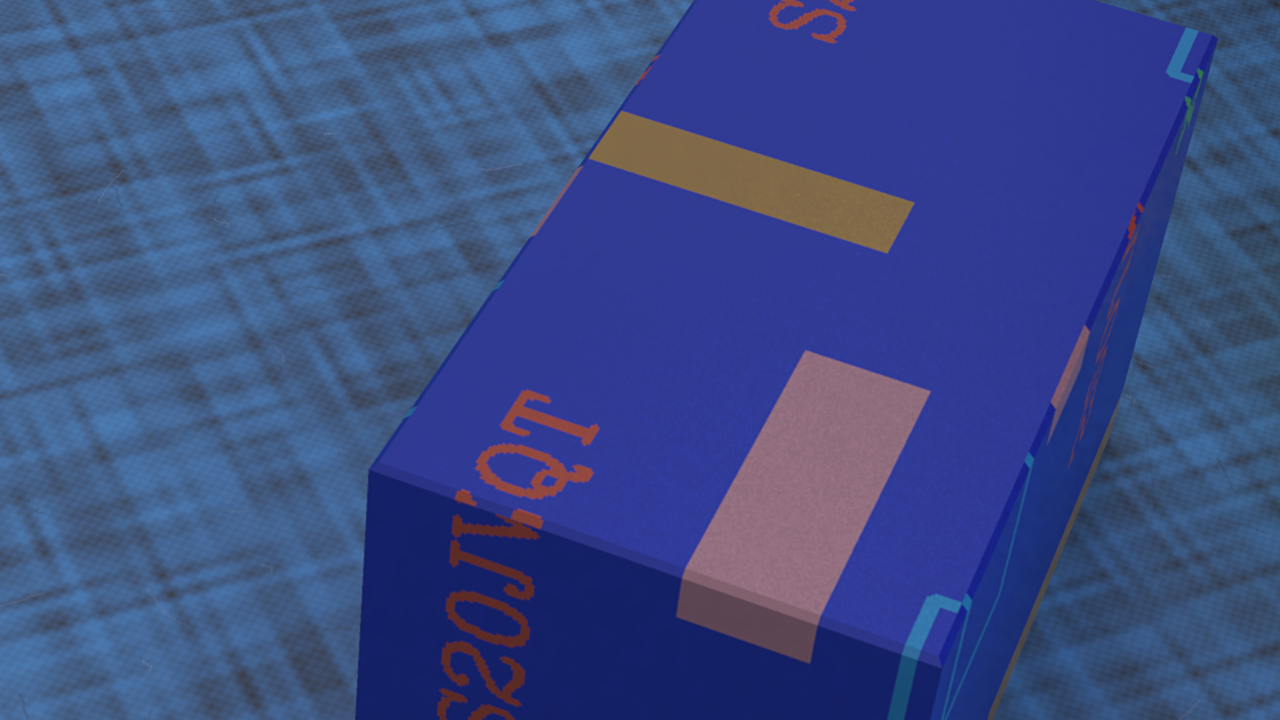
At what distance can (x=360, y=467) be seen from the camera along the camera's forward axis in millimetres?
441

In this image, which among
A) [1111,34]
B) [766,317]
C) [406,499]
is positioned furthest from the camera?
[1111,34]

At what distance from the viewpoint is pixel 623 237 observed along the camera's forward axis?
0.368m

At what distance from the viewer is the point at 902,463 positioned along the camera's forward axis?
0.343m

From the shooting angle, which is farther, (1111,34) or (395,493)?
(1111,34)

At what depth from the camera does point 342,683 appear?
0.410 meters

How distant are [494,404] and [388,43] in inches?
7.40

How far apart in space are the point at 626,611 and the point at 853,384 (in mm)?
41

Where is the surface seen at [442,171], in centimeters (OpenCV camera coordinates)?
(-3.2, -3.1, 49.5)

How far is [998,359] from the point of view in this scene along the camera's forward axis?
1.175ft

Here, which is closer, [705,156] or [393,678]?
[393,678]

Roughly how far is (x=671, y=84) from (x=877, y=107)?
1.05 inches

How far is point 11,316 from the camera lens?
45.9cm

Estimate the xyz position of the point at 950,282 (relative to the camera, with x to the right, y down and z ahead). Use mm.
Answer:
(37, -9, 368)

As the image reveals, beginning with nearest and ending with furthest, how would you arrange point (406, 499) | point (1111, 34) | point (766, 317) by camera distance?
point (406, 499) < point (766, 317) < point (1111, 34)

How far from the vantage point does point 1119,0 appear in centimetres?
55.2

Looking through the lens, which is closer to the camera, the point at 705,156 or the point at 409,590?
the point at 409,590

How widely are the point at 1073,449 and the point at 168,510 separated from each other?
0.128 meters

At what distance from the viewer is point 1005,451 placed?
346 mm

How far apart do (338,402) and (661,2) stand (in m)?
0.121

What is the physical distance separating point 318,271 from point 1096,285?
0.147 meters

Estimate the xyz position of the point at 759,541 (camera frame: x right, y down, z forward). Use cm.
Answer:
(1.3, 2.0, 33.1)

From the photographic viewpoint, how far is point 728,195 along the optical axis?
37.7 cm
